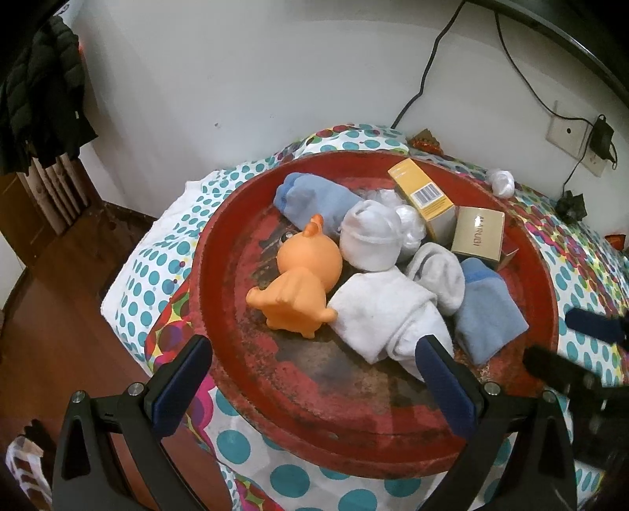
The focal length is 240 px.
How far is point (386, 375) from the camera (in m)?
0.15
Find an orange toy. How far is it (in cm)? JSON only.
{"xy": [293, 302], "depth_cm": 13.5}
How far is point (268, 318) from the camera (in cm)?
15.8
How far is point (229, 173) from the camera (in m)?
0.56
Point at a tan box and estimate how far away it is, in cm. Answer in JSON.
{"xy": [433, 204], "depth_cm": 18.1}
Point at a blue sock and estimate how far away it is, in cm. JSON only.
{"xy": [304, 195], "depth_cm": 21.0}
